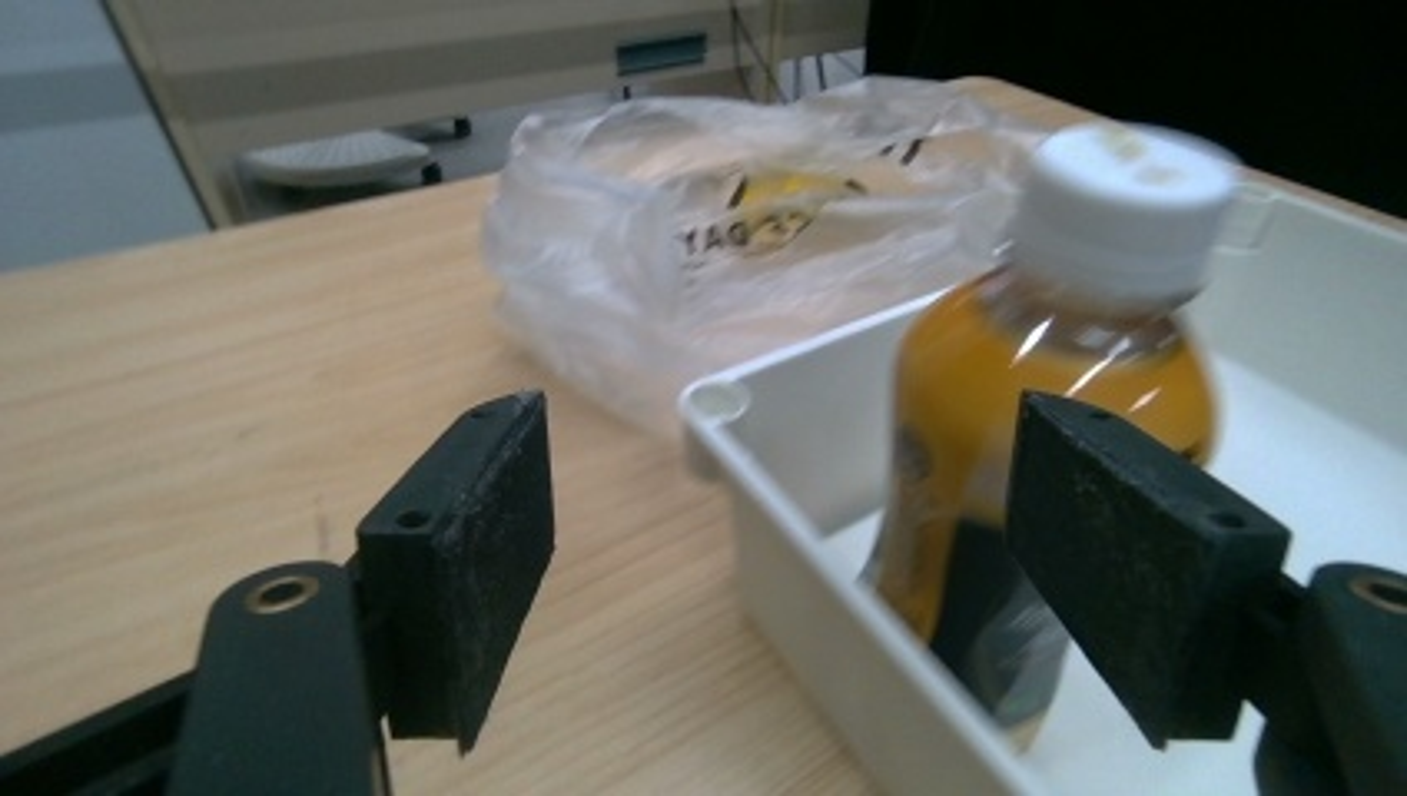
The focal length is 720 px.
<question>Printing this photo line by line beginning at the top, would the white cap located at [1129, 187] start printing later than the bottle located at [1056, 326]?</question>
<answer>no</answer>
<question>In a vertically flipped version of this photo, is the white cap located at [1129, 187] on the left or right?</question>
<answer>right</answer>
